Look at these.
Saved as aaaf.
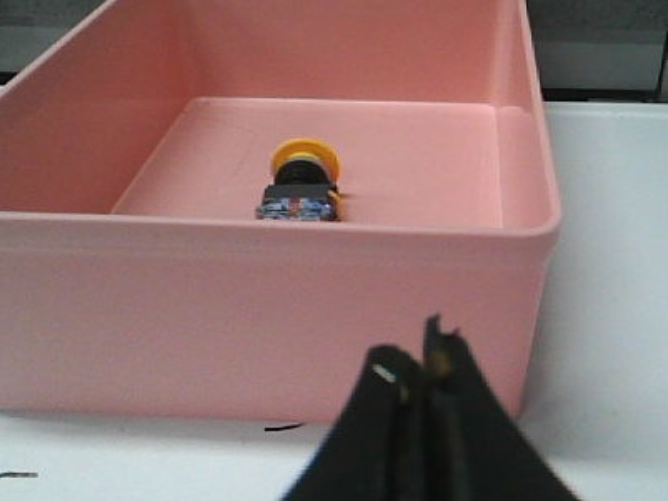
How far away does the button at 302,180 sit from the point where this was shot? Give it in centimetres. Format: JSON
{"value_cm": 42.9}

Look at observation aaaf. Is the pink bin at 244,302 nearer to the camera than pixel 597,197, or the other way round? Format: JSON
{"value": "pink bin at 244,302"}

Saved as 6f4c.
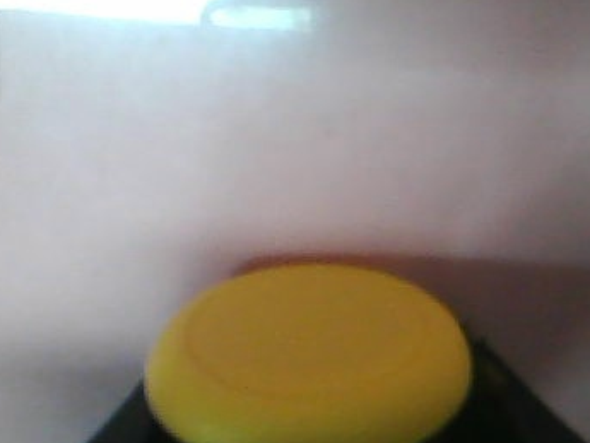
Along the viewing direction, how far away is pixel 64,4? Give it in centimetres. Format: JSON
{"value_cm": 11.2}

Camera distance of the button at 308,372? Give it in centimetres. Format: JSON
{"value_cm": 9.2}

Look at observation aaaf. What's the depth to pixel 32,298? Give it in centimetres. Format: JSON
{"value_cm": 30.6}

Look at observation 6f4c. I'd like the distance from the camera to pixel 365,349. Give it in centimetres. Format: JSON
{"value_cm": 9.6}

